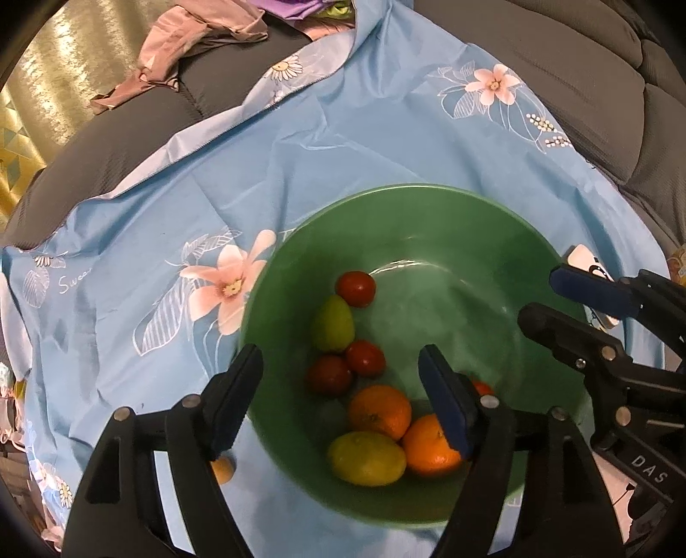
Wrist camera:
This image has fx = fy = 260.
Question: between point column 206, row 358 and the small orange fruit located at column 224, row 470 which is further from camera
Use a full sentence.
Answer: Between the small orange fruit located at column 224, row 470 and point column 206, row 358, the one that lies farther from the camera is point column 206, row 358.

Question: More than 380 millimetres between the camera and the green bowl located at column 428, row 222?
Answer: no

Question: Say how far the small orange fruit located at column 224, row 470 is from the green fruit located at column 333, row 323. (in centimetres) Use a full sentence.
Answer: distance from the small orange fruit located at column 224, row 470 to the green fruit located at column 333, row 323 is roughly 14.4 centimetres

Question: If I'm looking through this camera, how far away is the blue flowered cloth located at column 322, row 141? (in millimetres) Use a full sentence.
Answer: The blue flowered cloth located at column 322, row 141 lies at roughly 337 millimetres from the camera.

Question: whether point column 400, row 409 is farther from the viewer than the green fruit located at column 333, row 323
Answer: no

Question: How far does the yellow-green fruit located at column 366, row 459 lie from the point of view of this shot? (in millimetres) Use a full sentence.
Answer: Along the camera's viewing axis, the yellow-green fruit located at column 366, row 459 is 108 millimetres out.

